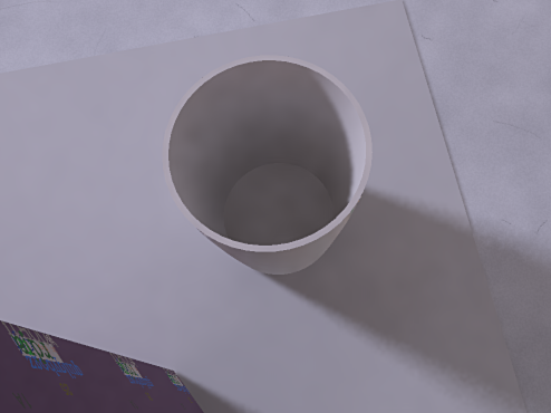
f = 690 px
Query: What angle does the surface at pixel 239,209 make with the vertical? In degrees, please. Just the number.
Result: 90
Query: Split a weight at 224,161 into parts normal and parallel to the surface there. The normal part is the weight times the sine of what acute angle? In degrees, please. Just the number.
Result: 7
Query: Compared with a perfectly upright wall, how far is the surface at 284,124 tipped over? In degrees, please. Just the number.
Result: 6
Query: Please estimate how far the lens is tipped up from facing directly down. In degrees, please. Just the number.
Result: 16
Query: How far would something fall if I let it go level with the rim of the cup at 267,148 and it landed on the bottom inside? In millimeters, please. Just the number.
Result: 81
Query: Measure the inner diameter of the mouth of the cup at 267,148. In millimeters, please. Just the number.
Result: 63
